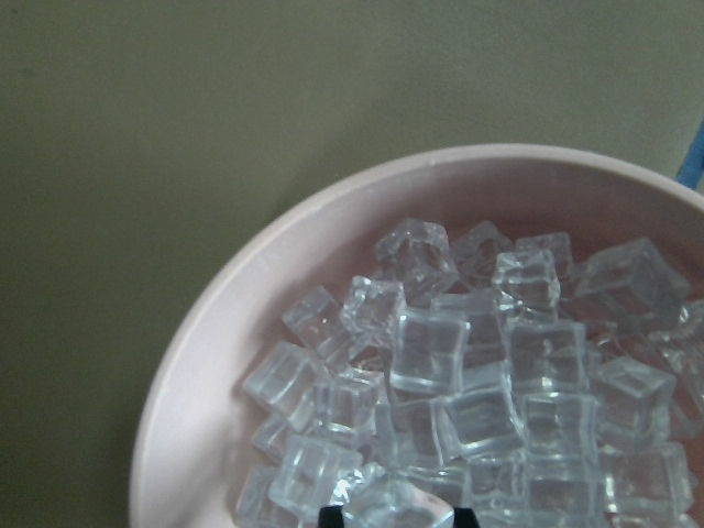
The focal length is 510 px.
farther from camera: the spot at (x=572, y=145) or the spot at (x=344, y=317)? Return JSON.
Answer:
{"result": "spot at (x=572, y=145)"}
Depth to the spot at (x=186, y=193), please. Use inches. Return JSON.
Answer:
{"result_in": 9.2}
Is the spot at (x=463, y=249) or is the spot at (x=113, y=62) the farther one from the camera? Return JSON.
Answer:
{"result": "spot at (x=113, y=62)"}
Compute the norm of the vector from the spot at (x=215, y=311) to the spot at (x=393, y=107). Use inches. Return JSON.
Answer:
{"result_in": 5.3}
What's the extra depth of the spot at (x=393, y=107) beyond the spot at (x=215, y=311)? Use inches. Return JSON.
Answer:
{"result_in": 3.5}
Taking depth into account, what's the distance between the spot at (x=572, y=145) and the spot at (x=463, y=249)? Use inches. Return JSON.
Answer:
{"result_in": 3.3}
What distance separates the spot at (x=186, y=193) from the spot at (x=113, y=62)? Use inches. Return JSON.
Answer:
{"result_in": 2.7}
